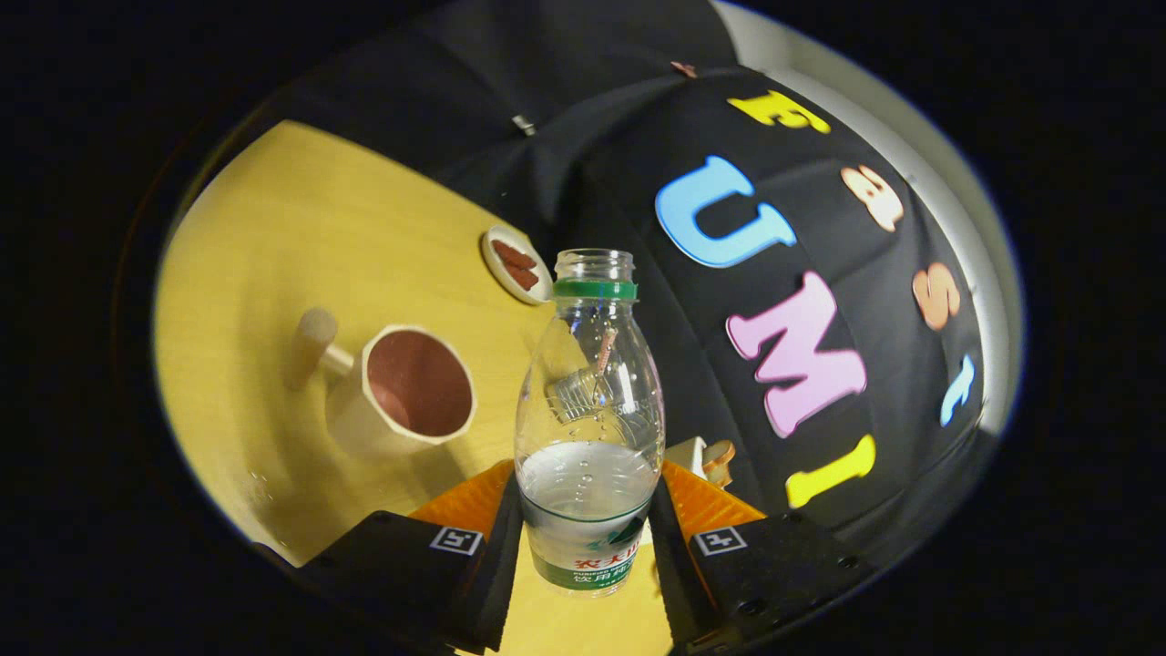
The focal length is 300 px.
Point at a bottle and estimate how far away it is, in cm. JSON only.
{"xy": [588, 426], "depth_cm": 9.5}
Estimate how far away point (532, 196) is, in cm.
82.4
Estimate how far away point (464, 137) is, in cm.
67.5
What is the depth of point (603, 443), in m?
0.095
